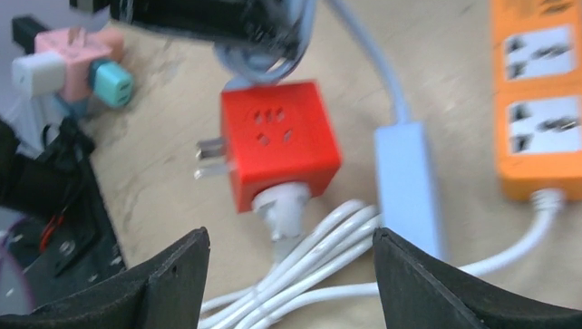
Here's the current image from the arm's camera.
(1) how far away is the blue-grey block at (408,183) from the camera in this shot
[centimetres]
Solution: 21.5
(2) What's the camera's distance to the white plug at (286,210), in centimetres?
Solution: 22.3
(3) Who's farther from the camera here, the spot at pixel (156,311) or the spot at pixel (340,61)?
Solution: spot at pixel (340,61)
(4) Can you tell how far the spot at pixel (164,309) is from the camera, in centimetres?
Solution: 9.5
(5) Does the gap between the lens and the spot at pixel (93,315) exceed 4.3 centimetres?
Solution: Yes
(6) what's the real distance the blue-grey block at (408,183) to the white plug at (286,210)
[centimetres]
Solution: 6.9
